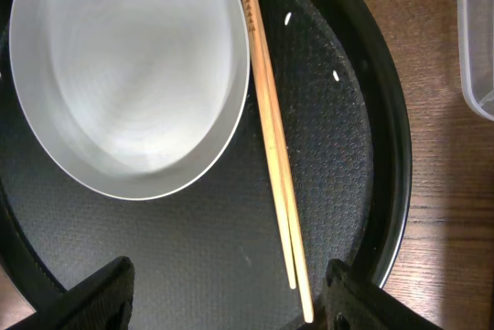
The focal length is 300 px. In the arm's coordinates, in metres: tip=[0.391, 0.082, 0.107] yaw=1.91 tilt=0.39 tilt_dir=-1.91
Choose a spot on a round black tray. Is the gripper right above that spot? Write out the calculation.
Round black tray: at (58, 229)
Spot straight below the gripper: (276, 191)
Gap right in the picture ≈ -0.203 m
Gap up in the picture ≈ -0.060 m
Picture right, in the arm's axes = (cos(yaw), sin(yaw)) = (cos(1.91), sin(1.91)) = (-0.333, 0.943)
Picture up, in the arm's axes = (-sin(yaw), cos(yaw)) = (-0.943, -0.333)
Move = gap right × picture right + gap up × picture up = -0.203 × (-0.333, 0.943) + (-0.060) × (-0.943, -0.333) = (0.124, -0.171) m
Target = tip + move = (0.391, 0.082) + (0.124, -0.171) = (0.515, -0.089) m
Length of the move = √(0.124² + (-0.171)²) = 0.211 m
Lined up (within 0.02 m)? 0.211 ≥ 0.02, so no
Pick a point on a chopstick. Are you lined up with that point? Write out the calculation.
Chopstick: at (273, 132)
Spot straight below the gripper: (276, 191)
Gap right in the picture ≈ -0.004 m
Gap up in the picture ≈ 0.037 m
Picture right, in the arm's axes = (cos(yaw), sin(yaw)) = (cos(1.91), sin(1.91)) = (-0.333, 0.943)
Picture up, in the arm's axes = (-sin(yaw), cos(yaw)) = (-0.943, -0.333)
Move = gap right × picture right + gap up × picture up = -0.004 × (-0.333, 0.943) + 0.037 × (-0.943, -0.333) = (-0.034, -0.016) m
Target = tip + move = (0.391, 0.082) + (-0.034, -0.016) = (0.357, 0.066) m
Length of the move = √((-0.034)² + (-0.016)²) = 0.038 m
Lined up (within 0.02 m)? 0.038 ≥ 0.02, so no
